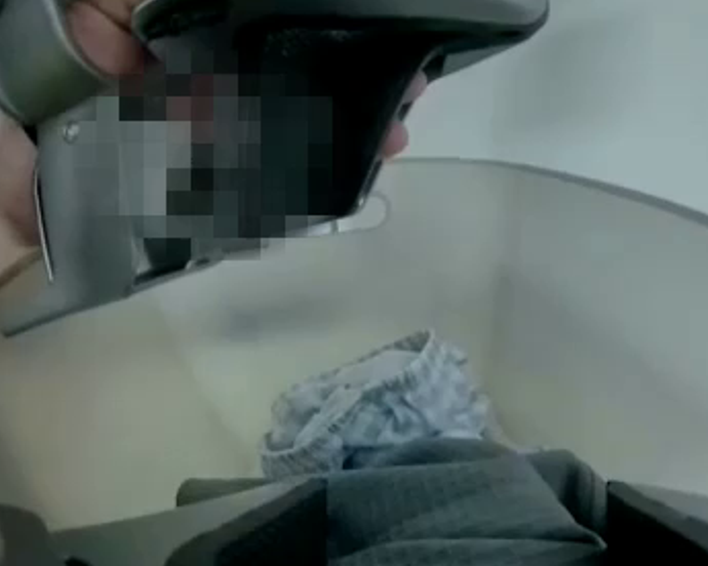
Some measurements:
Question: Estimate how far from the lens the spot at x=302, y=154 is. (in cm) Round it. Number only.
Answer: 10

Question: For this image, determine the depth of the spot at x=306, y=132. (in cm) Round it. Number only.
Answer: 9

Question: Estimate how far from the lens the spot at x=319, y=195 is. (in cm) Round it. Number only.
Answer: 11

Question: How far from the camera would you say the spot at x=323, y=144 is in cm? Round it. Number only.
Answer: 10

